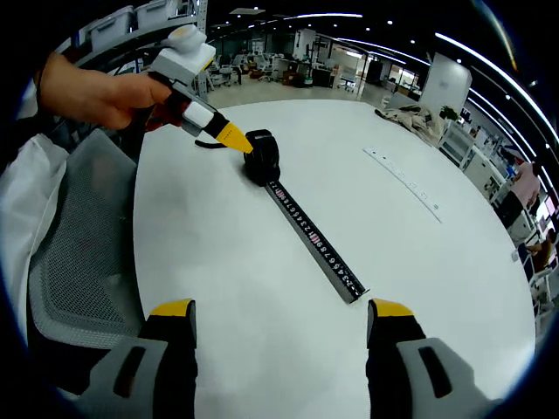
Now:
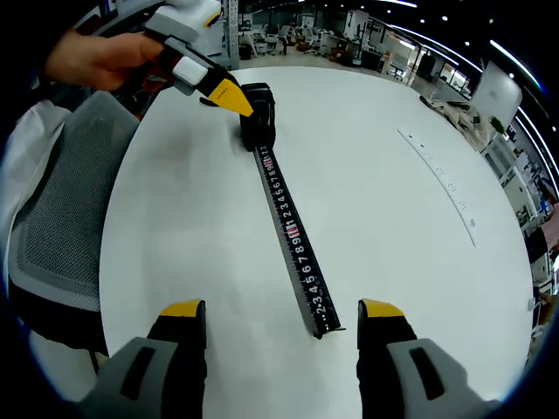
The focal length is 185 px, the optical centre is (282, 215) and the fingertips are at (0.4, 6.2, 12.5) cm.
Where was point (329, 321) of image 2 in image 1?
[357, 289]
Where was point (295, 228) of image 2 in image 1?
[316, 236]
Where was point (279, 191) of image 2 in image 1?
[296, 213]
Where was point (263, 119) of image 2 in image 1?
[266, 158]
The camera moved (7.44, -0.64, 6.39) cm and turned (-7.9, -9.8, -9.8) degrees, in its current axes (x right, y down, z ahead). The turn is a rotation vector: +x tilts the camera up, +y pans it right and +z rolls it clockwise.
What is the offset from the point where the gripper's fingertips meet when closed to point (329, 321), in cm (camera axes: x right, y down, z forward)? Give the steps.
Match in image 1: (357, 289)
Lens distortion: too large to triangulate
Depth by eye ≈ 13.4 cm
Right of the camera ≈ 3.9 cm
Down from the camera ≈ 8.9 cm
From the fingertips = (right, down, depth) − fingertips = (3.9, 8.9, 13.4) − (0.4, 6.2, 12.5) = (3.5, 2.7, 0.9) cm
Between the fingers? no
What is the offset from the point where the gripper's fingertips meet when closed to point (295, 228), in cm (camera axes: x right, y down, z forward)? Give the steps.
Match in image 1: (316, 236)
Lens distortion: small
With the camera's turn undone = (316, 236) rotated by (7.9, 9.8, 9.8) degrees = (347, 219)
Disparity in x = 347 − 295 = 52 px
Pixels from centre = 347 − 282 = 65 px
Depth = (focal length × move right − pixels from centre × move ahead) / disparity = (185 × 7.44 − 65 × 6.39) / 52 = (1376.4 − 415.35) / 52 = 961.05 / 52 = 18.5 cm
Right of the camera = (x − centre x) × depth / focal length = (295 − 282) × 18.5 / 185 = 1.3 cm
Down from the camera = (y − centre y) × depth / focal length = (228 − 215) × 18.5 / 185 = 1.3 cm
From the fingertips = (right, down, depth) − fingertips = (1.3, 1.3, 18.5) − (0.4, 6.2, 12.5) = (0.9, -4.9, 6.0) cm
Between the fingers? no
